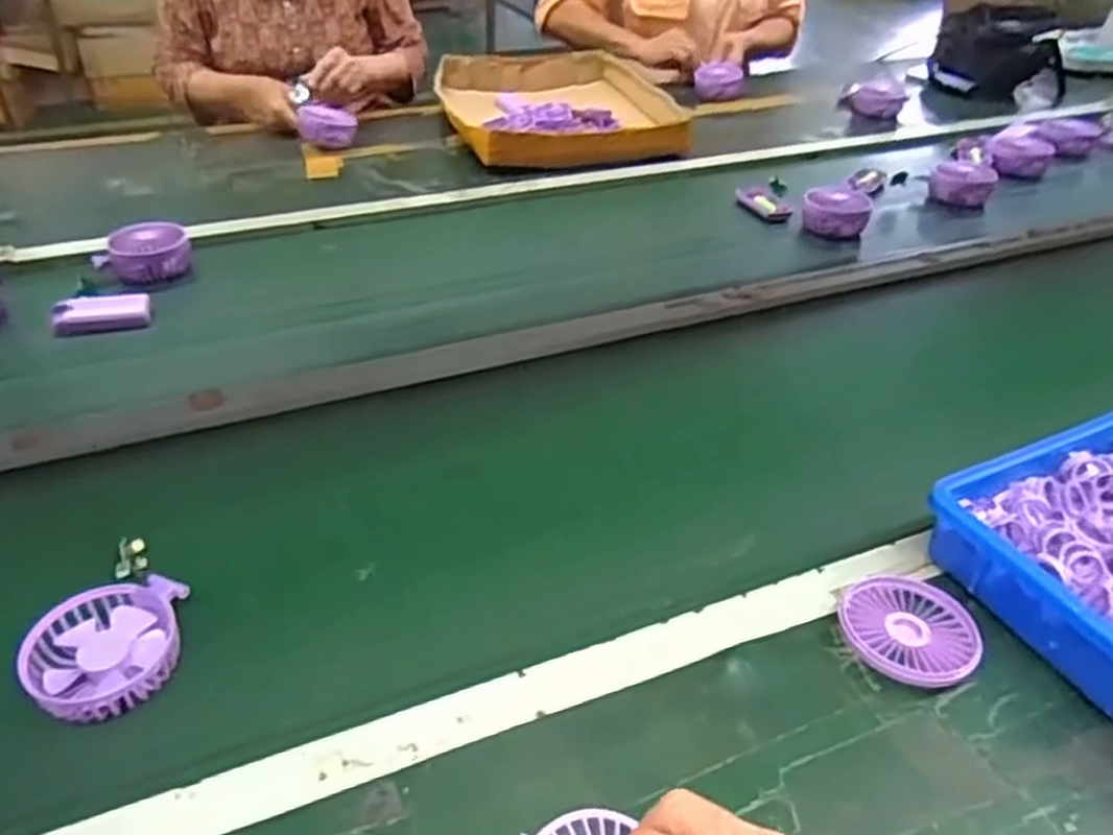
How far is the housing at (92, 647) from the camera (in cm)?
54.0
